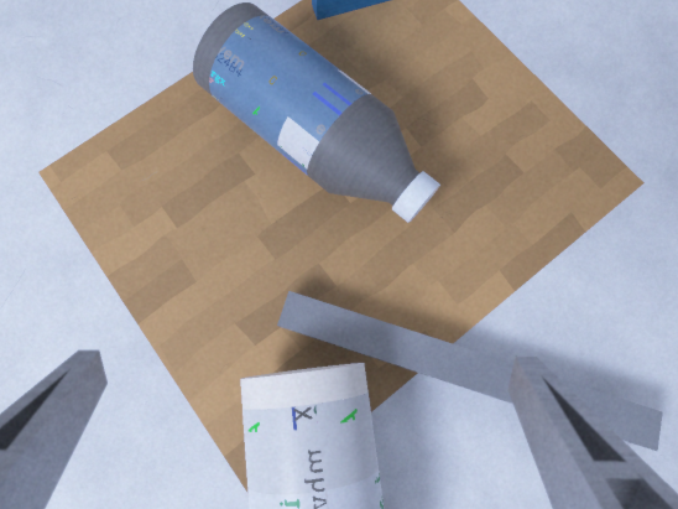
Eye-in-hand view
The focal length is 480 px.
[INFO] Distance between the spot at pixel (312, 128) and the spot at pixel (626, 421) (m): 0.243
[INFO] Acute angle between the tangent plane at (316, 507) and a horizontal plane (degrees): 3
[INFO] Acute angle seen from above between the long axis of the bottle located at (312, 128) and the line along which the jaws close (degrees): 41
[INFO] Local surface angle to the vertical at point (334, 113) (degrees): 85
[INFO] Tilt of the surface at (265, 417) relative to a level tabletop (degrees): 34
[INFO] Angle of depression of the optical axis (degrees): 78
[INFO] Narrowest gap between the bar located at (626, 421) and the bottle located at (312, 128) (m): 0.061
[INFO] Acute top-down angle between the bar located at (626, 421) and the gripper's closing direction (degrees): 17
